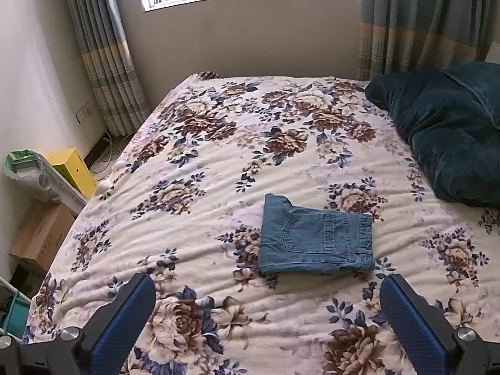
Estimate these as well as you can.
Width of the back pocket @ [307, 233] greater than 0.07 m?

yes

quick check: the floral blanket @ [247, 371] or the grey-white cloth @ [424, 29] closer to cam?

floral blanket

